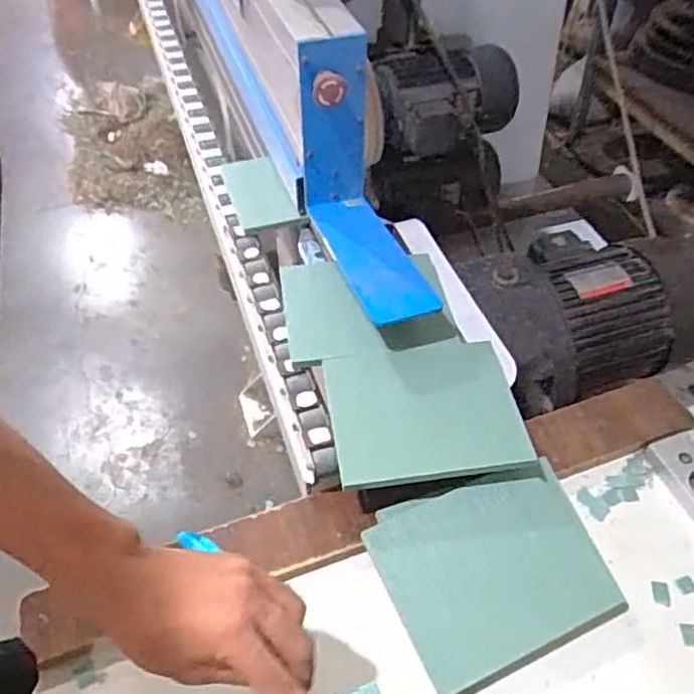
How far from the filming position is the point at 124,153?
2523 millimetres

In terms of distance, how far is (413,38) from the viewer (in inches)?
39.19

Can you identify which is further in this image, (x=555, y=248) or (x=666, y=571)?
(x=555, y=248)

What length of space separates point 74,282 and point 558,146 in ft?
6.176

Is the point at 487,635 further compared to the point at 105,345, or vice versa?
the point at 105,345

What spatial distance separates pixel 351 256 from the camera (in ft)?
2.554

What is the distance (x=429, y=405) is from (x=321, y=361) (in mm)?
127

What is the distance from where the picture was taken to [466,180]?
38.78 inches

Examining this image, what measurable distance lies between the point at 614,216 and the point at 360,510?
3.287 feet

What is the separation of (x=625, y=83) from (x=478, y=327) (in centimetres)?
195.6

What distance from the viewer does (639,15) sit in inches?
93.74

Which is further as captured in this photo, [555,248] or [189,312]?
[189,312]

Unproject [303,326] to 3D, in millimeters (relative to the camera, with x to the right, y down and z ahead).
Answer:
(-51, -24, 762)

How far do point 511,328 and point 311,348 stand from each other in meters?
0.263

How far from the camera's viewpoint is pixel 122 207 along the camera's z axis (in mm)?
2323

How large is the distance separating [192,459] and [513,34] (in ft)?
3.936

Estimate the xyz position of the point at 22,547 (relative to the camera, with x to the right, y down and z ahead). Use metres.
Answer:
(-0.205, 0.127, 0.416)

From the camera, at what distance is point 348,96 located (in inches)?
29.85

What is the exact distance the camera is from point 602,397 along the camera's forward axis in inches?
29.37

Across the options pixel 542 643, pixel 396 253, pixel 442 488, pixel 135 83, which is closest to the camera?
pixel 542 643

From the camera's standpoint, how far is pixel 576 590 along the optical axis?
0.595m

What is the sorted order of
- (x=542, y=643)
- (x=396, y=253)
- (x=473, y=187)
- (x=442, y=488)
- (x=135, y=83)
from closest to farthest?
(x=542, y=643) → (x=442, y=488) → (x=396, y=253) → (x=473, y=187) → (x=135, y=83)

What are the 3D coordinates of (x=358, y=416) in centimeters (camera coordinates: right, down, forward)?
(1.2, 7.2, 67.5)
